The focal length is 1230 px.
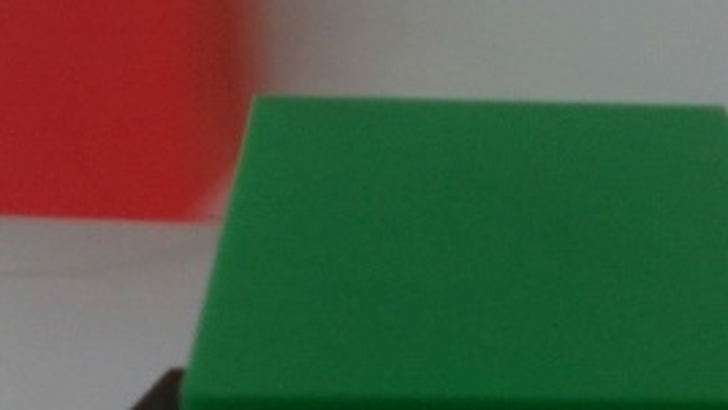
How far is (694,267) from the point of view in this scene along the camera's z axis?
0.354 ft

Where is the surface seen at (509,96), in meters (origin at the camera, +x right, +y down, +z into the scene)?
(0.028, -0.021, 0.239)

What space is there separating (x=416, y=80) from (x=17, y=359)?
10.4 cm

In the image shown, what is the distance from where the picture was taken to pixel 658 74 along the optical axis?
235 millimetres

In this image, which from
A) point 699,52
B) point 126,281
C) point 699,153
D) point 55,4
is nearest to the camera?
point 699,153

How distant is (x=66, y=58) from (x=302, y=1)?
2.43 inches

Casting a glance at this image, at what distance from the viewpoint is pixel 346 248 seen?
10.7 centimetres

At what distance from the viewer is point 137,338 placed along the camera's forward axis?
26.2 cm

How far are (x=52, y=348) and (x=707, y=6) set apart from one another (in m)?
0.151

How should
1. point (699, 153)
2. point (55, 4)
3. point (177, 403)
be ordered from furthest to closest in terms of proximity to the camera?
point (55, 4) > point (699, 153) > point (177, 403)

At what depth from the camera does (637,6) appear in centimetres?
23.2

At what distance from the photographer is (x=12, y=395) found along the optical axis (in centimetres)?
26.8

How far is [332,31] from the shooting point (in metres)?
0.240

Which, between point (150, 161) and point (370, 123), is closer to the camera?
point (370, 123)

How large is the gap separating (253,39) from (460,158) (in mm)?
126

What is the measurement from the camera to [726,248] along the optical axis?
0.112 meters

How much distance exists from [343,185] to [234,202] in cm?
1.1

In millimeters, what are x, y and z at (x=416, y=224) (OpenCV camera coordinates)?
(5, 2, 111)

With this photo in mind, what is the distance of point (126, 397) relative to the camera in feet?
0.872

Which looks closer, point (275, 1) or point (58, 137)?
point (58, 137)

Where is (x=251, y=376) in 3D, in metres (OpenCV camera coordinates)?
(-0.008, 0.013, 0.092)

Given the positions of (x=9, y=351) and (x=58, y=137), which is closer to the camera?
(x=58, y=137)

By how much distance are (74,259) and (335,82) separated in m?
0.067
